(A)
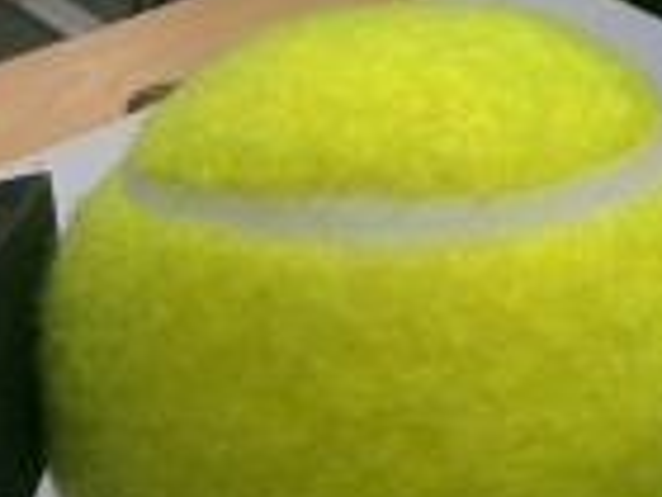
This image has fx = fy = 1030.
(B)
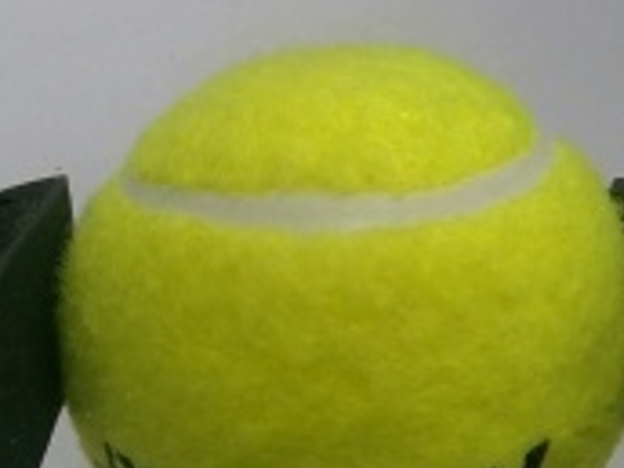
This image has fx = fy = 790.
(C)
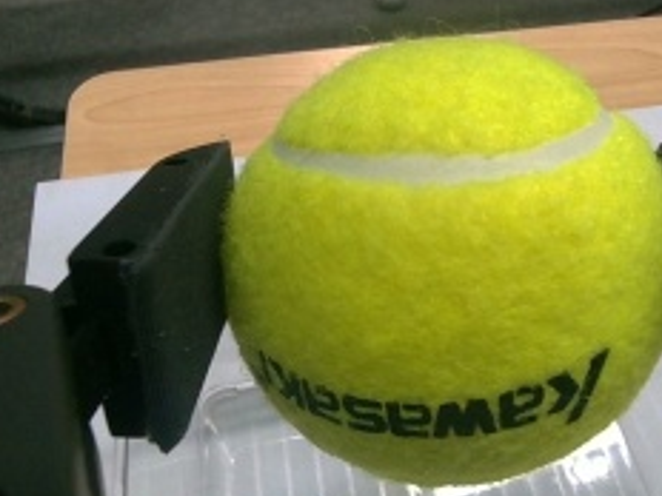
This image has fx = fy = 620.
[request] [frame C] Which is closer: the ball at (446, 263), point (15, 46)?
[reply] ball at (446, 263)
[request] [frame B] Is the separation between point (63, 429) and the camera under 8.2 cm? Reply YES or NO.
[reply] NO
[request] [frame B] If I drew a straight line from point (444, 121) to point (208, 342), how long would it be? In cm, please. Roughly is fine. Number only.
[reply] 4
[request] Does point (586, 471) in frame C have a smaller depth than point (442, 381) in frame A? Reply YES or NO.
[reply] NO
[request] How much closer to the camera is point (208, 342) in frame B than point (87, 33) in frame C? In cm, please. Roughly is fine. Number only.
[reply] 134
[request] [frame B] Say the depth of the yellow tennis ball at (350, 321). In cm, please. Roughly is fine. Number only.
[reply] 8
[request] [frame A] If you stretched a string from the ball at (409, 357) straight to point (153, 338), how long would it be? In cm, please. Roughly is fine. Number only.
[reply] 2
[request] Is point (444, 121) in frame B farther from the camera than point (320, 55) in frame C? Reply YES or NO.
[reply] NO
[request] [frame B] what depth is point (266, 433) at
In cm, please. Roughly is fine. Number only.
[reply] 8
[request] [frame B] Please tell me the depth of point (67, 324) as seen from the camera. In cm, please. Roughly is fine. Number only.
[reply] 10
